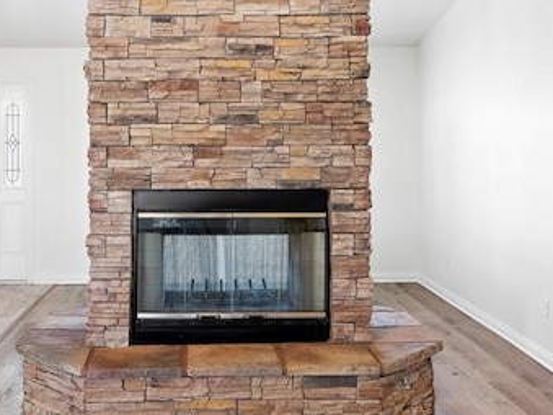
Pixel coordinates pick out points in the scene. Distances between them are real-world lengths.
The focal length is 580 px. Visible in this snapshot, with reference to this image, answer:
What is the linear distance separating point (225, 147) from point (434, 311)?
124 inches

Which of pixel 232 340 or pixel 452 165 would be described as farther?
pixel 452 165

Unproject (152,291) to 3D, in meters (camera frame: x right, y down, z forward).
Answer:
(-0.54, 0.36, 2.50)

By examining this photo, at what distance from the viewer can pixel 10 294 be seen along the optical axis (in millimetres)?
5381

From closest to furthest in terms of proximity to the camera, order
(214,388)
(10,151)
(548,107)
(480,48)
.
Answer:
1. (214,388)
2. (548,107)
3. (480,48)
4. (10,151)

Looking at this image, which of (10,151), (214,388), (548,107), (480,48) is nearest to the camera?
(214,388)

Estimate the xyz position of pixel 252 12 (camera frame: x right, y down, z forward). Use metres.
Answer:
(-0.11, -0.84, 2.43)

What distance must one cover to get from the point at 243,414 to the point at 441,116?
397 cm

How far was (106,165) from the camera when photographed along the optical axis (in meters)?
2.39

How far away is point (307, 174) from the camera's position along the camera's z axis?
2494mm

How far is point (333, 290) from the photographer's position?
8.32ft

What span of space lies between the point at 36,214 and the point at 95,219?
3.91 m

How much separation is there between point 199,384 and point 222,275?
1.66 ft

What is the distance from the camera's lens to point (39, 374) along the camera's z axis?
232 centimetres

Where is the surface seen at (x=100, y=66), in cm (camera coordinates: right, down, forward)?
(-75, -60, 236)

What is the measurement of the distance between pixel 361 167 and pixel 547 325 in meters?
1.89

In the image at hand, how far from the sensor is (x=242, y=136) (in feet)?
8.04

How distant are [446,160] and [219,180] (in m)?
3.45

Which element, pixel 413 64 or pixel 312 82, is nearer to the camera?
pixel 312 82

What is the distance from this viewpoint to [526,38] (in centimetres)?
378

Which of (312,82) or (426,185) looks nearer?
(312,82)

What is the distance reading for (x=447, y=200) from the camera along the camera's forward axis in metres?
5.38

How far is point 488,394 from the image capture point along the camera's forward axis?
3.17 metres
